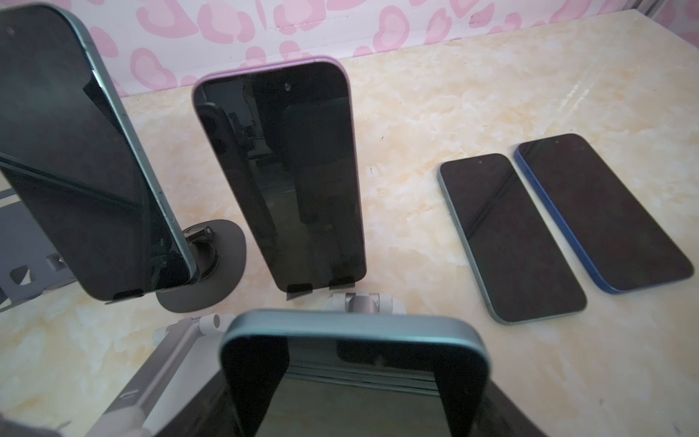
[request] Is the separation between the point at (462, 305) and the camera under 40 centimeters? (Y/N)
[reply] Y
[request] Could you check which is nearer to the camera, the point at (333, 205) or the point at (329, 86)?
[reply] the point at (329, 86)
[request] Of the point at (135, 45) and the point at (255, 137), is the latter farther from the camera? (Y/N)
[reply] N
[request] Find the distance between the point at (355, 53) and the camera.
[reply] about 40.6 centimeters
